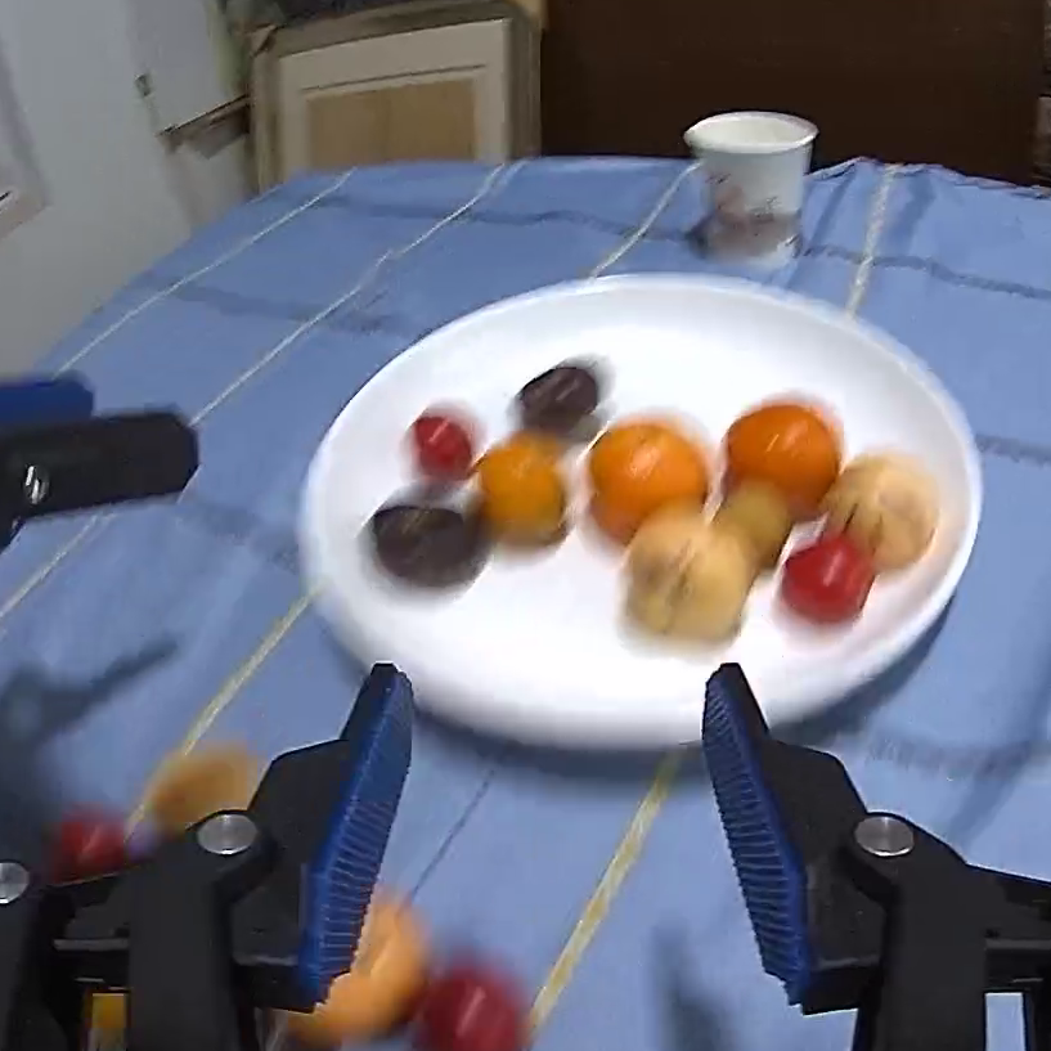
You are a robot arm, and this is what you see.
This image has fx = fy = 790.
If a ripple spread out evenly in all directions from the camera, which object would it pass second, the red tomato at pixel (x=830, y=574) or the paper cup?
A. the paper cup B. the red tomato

A. the paper cup

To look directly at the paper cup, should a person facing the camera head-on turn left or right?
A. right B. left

B. left

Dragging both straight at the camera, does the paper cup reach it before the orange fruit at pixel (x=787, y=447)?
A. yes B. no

B. no

